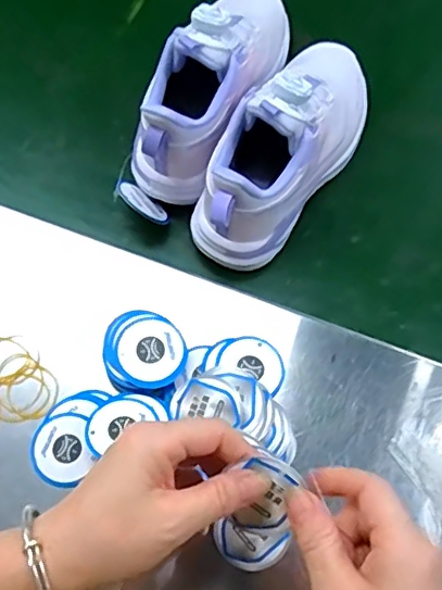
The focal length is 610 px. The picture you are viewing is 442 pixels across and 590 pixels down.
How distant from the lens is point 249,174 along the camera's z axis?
1.658 ft

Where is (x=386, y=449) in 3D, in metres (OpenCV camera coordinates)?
(0.115, 0.108, 0.421)

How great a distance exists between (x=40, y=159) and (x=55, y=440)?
25.4 centimetres

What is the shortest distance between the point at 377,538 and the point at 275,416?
0.481ft

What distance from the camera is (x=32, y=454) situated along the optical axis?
1.338ft

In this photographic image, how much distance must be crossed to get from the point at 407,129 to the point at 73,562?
454mm

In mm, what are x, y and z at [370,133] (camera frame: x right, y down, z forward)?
(131, -141, 555)

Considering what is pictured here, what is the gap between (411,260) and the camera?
506 mm

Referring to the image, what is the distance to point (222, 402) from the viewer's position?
0.413 meters

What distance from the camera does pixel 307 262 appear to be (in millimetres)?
508

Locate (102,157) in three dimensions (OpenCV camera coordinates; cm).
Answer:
(-10.3, -11.8, 53.8)

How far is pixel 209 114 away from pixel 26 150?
17.5 cm

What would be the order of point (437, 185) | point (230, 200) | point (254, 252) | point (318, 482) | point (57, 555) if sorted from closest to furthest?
1. point (57, 555)
2. point (318, 482)
3. point (230, 200)
4. point (254, 252)
5. point (437, 185)

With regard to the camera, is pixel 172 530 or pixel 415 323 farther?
pixel 415 323

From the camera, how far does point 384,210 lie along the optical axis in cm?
52.5

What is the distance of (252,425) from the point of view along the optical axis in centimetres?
41.1

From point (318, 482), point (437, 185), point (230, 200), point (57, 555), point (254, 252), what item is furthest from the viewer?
point (437, 185)

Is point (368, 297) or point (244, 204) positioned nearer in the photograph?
point (244, 204)

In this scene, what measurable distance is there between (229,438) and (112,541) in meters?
0.078

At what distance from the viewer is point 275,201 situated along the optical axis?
0.453m

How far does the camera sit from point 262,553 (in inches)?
15.24

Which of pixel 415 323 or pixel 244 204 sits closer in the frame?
pixel 244 204

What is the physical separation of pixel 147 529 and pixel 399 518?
0.116 meters
